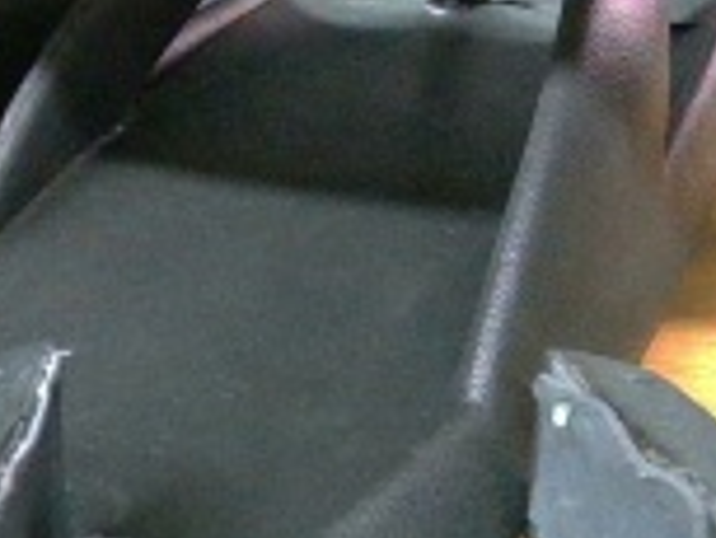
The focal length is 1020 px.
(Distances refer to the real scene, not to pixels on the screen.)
How far is pixel (591, 493) from pixel (652, 395)? Round it. Tell me briefly.
About 1 cm, straight-line.

is pixel (652, 395) closer than 5.1 cm to the camera
no

Quick one: depth of pixel (156, 287)? Round it. Answer in a sentence.
It's about 15 cm away.

pixel (685, 432) or pixel (460, 297) nearer to camera
Answer in a sentence.
I'd say pixel (685, 432).

